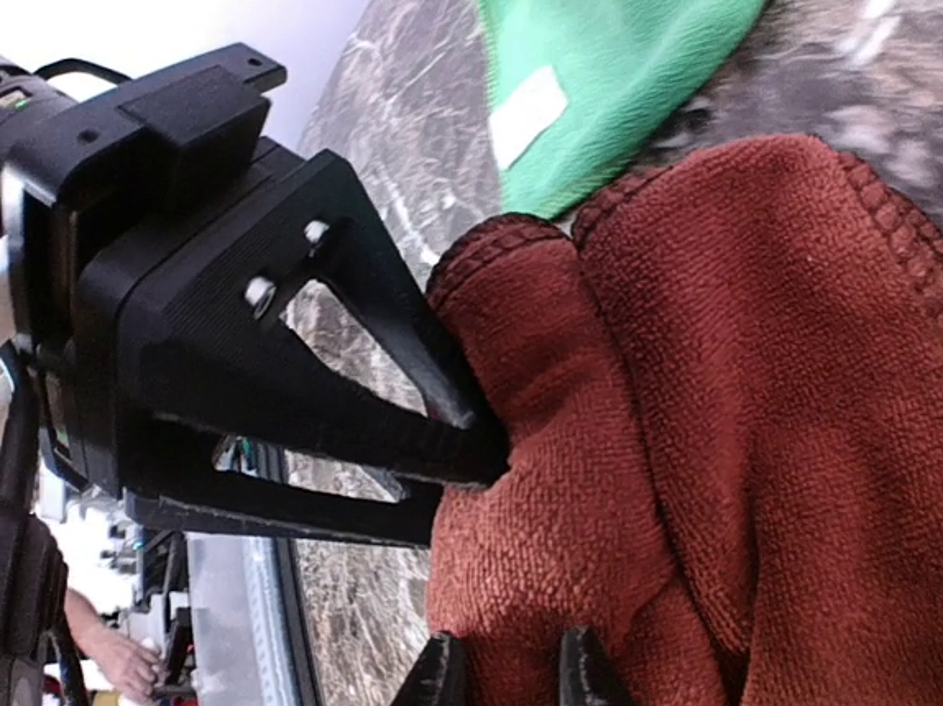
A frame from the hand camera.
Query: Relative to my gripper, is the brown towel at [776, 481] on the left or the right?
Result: Right.
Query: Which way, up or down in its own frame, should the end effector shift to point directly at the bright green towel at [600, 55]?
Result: Up.
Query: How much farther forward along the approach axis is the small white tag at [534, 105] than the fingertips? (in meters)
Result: 0.141m.
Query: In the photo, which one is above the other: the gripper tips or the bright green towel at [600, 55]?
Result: The bright green towel at [600, 55].
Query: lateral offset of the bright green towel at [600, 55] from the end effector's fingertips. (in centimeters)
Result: Right by 2.8cm.
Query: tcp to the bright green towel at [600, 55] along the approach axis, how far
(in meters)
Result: 0.125m.
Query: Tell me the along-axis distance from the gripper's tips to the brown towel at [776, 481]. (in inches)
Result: 0.4in.
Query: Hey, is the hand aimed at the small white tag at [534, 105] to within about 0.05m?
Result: No.
